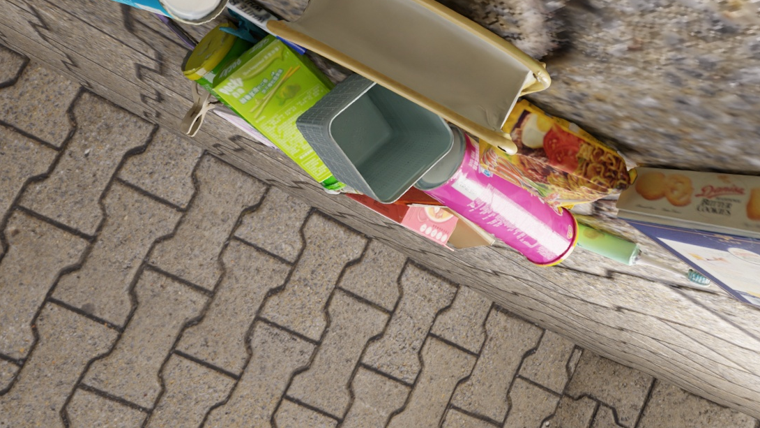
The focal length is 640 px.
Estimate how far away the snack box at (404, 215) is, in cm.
85.7
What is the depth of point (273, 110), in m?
0.621
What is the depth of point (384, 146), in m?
0.525
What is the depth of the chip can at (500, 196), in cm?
65.1
